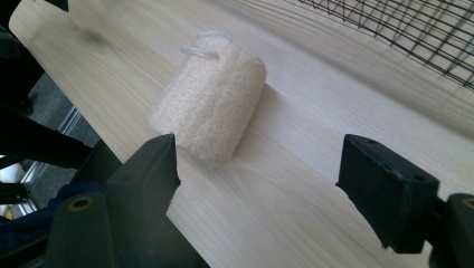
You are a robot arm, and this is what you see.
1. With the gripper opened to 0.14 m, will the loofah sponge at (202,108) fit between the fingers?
yes
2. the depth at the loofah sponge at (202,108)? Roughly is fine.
about 15 cm
